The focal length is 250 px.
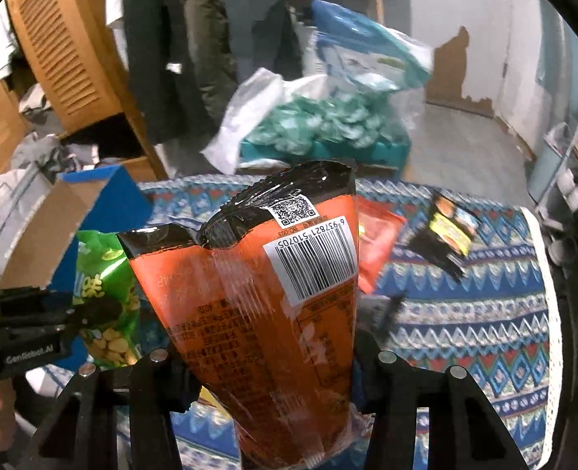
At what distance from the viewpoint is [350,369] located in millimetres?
81

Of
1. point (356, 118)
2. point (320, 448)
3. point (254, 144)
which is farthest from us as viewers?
point (254, 144)

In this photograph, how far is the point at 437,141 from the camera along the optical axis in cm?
103.9

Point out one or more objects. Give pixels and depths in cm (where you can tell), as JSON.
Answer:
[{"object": "green bag", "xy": [102, 291], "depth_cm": 14.8}, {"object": "wooden louvred door", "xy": [67, 57]}, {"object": "red bag", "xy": [375, 241], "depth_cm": 27.7}]

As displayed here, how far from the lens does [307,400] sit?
7.7cm

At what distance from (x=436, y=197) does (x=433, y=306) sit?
0.150 m

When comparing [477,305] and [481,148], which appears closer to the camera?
[477,305]

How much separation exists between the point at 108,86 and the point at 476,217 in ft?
3.146

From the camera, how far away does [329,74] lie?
1.543 feet

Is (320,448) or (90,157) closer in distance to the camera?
(320,448)

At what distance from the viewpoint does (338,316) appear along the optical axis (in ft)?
0.253

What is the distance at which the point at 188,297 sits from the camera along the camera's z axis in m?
0.069

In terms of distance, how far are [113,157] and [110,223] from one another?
34.16 inches

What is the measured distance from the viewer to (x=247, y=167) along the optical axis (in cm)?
50.2

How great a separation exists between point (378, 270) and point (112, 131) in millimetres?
1249

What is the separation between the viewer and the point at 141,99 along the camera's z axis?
0.504m

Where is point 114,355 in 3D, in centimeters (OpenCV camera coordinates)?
(-13.4, 9.3, 14.5)

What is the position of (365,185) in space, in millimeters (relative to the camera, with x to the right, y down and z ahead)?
(110, -71, 348)
